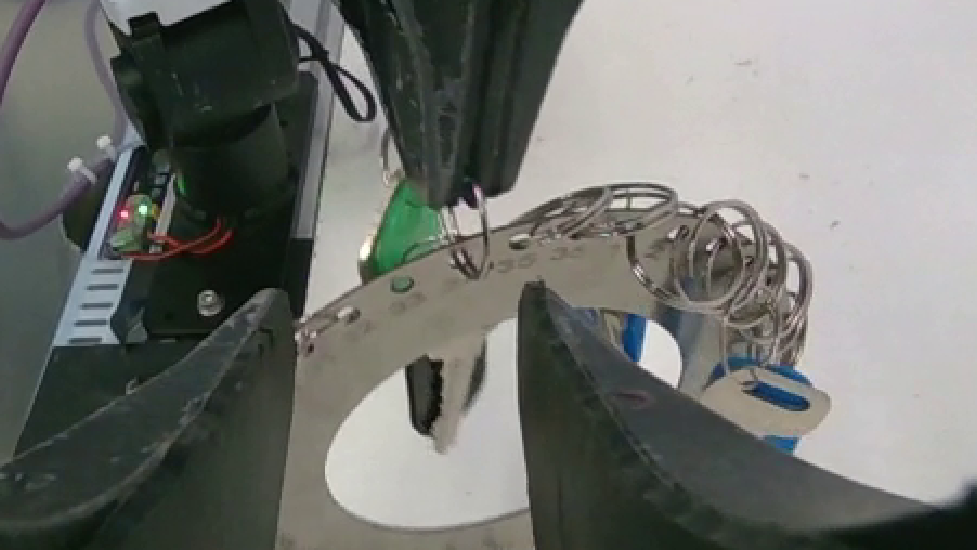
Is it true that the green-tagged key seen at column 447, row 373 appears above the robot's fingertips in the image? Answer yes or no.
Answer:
No.
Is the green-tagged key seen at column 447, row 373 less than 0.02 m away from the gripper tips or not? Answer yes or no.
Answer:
No.
